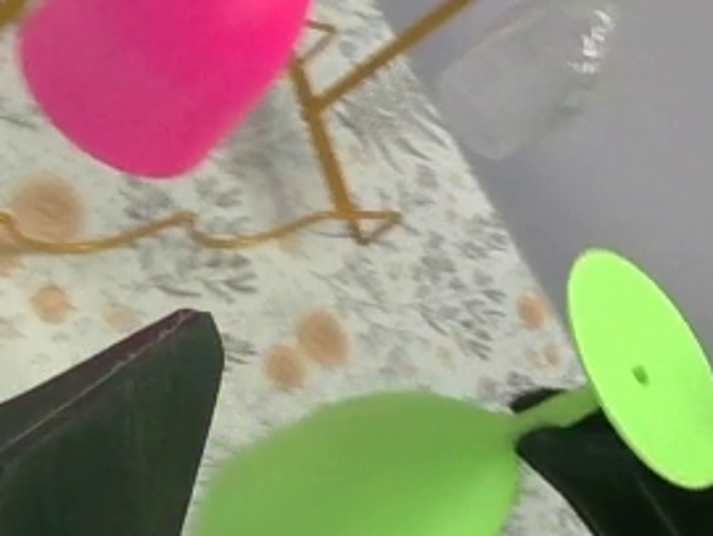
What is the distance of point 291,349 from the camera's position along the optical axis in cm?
63.7

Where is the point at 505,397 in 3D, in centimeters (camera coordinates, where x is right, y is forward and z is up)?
(11.0, 75.2, -9.4)

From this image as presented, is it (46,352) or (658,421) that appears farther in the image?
(46,352)

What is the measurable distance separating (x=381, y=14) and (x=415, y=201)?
18.4 centimetres

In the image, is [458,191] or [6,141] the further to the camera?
[458,191]

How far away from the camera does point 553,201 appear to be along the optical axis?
882mm

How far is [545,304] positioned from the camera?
83.5 centimetres

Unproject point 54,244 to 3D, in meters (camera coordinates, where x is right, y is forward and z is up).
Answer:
(-0.154, 0.559, 0.013)

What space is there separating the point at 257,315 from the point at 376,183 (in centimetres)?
17.5

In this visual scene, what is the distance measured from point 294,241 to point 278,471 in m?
0.330

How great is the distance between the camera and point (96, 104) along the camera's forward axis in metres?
0.358

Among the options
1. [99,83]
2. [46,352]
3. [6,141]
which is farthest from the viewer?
[6,141]

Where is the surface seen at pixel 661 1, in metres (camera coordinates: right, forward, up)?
(0.240, 0.779, 0.211)

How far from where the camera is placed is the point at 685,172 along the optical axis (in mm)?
803

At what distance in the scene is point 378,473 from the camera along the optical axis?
338 millimetres

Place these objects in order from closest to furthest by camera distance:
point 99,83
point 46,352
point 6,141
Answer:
point 99,83, point 46,352, point 6,141

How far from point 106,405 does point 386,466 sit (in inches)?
9.04

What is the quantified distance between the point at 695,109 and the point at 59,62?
1.854ft

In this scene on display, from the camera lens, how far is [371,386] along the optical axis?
66.7cm

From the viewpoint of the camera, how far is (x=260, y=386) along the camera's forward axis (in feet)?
2.000

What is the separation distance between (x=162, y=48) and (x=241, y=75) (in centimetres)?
2.8

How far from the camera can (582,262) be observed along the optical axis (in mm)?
299
